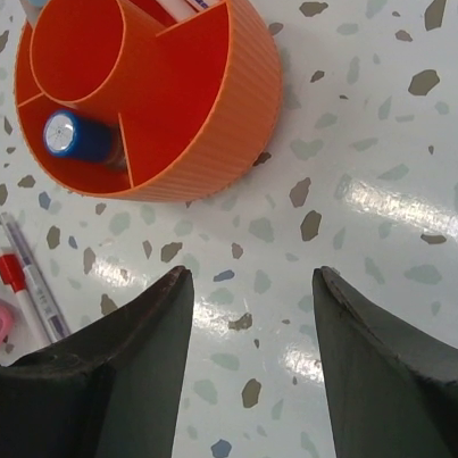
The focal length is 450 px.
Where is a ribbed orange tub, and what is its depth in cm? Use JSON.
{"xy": [190, 89], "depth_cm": 26.3}
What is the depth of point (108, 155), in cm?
28.3
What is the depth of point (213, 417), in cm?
30.8
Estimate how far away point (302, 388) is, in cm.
28.8
